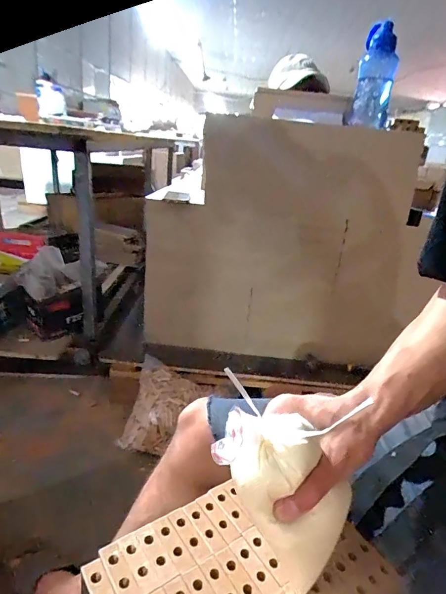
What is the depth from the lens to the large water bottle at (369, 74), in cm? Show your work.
Edges: (388, 19), (365, 126)
Real size across the view ≈ 28.6 cm
Apparent size = √((388 - 365)² + (126 - 19)²) = 109 px
Focal length ≈ 370 px
Depth = focal length × real size / apparent size = 370 × 28.6 / 109 = 97.1 cm
